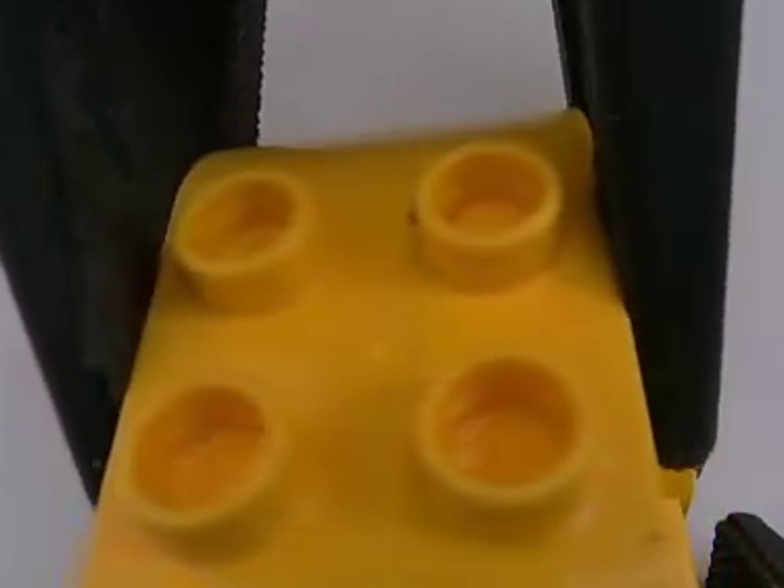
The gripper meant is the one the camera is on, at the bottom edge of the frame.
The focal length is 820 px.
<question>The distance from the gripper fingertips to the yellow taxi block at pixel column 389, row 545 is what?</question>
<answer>My estimate: 50 mm.</answer>
